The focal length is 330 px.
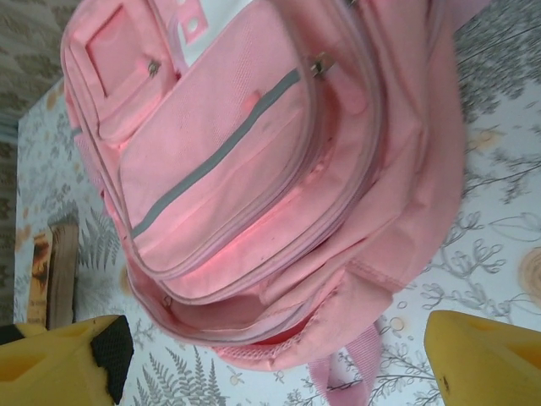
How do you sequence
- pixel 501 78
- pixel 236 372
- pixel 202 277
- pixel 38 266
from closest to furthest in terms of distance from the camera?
pixel 501 78 → pixel 202 277 → pixel 236 372 → pixel 38 266

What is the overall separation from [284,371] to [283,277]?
0.109 m

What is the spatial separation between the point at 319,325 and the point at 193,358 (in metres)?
0.188

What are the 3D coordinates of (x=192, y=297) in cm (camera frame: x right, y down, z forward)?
(-6.7, 7.8, 27.2)

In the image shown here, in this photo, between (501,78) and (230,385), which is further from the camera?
(230,385)

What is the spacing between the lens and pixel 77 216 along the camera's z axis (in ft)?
1.620

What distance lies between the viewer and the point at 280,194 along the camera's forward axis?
202 mm

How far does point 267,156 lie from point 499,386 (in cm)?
15.6

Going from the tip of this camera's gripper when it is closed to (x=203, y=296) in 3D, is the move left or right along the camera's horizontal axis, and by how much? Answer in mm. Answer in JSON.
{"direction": "left", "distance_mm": 57}

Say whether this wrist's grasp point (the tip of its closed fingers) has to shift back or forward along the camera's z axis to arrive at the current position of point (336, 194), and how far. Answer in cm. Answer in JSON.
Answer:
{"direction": "forward", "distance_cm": 10.0}

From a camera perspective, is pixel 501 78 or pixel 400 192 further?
pixel 501 78

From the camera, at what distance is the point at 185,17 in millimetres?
291

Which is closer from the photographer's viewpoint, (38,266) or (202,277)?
(202,277)

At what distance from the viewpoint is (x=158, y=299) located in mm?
306

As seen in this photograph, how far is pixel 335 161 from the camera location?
0.195 metres

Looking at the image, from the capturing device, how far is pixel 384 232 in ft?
0.615

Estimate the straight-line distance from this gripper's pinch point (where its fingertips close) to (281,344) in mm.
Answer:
132

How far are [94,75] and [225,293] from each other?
0.294 m

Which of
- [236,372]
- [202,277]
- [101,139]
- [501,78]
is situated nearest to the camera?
[501,78]

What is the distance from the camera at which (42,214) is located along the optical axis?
0.563m

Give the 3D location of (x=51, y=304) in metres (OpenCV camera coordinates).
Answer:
(-0.302, 0.138, 0.446)

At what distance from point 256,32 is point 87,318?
0.428 meters

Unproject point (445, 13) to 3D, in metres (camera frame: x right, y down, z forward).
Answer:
(0.111, -0.122, 0.210)

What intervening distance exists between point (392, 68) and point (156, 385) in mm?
375

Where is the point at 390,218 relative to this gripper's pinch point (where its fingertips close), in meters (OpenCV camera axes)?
(0.062, -0.027, 0.084)

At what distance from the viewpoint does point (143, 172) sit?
299mm

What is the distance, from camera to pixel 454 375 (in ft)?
0.265
